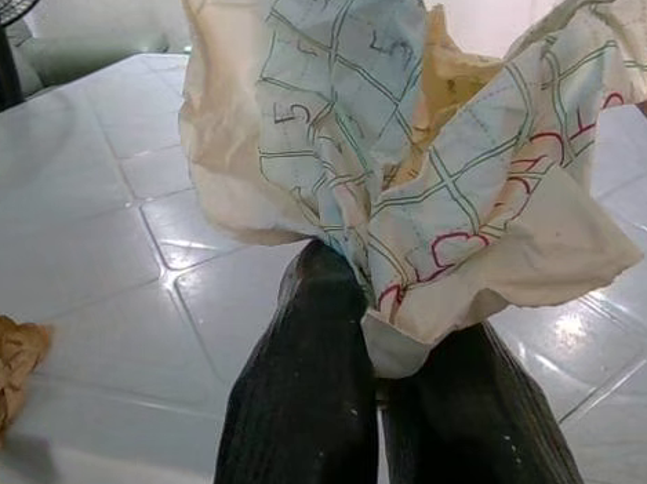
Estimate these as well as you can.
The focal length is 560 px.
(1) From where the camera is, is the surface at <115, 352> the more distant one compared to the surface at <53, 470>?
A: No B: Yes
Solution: B: Yes
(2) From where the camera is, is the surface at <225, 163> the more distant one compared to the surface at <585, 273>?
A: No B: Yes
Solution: B: Yes
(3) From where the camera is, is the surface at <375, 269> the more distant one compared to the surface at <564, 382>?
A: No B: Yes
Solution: A: No
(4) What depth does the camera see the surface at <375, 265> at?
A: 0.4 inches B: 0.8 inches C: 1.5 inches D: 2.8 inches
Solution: D: 2.8 inches
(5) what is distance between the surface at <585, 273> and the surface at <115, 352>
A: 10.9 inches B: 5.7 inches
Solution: A: 10.9 inches
